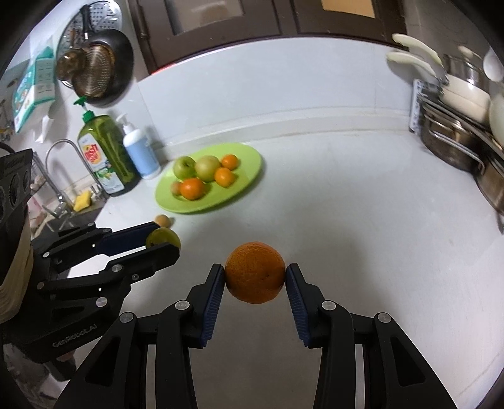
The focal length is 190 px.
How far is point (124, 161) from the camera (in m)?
0.399
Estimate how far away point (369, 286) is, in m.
0.175
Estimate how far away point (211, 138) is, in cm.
45.7
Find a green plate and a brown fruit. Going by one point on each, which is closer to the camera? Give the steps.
Green plate: at (249, 158), depth ~ 37.4 cm
Brown fruit: at (254, 270), depth ~ 10.9 cm
Depths: 10.9 < 37.4
Closer to the camera: brown fruit
